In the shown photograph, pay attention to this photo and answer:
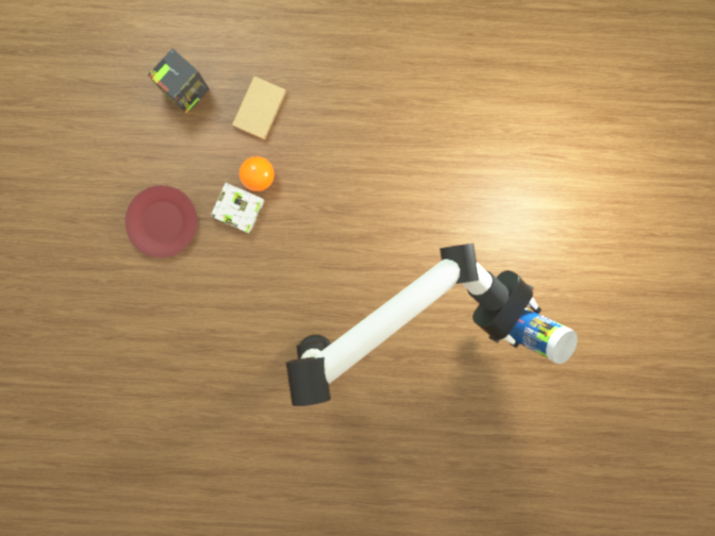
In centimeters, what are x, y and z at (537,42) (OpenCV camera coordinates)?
(38.3, -48.1, 147.3)

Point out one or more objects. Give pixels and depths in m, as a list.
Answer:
- box [179,81]: 1.322 m
- plate [161,221]: 1.430 m

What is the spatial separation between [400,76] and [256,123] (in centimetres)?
32.2

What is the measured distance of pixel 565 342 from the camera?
4.076 feet

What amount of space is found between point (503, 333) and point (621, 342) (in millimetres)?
375

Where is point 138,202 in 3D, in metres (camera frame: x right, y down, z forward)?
(-0.460, -0.138, 1.421)

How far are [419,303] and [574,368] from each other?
550 mm

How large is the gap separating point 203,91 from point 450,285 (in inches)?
27.46

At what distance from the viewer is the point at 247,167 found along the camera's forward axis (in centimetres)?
138.2

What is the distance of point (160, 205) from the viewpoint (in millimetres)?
1431

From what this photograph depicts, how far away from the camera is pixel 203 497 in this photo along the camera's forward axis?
142.0 centimetres

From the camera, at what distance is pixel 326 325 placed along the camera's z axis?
143.9 centimetres

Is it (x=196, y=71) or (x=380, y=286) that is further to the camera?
(x=380, y=286)

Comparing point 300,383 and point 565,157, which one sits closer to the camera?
point 300,383

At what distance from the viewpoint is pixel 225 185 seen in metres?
1.413

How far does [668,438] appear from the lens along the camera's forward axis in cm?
145.7

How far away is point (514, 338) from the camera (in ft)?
4.278

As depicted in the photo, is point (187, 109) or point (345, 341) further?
point (187, 109)
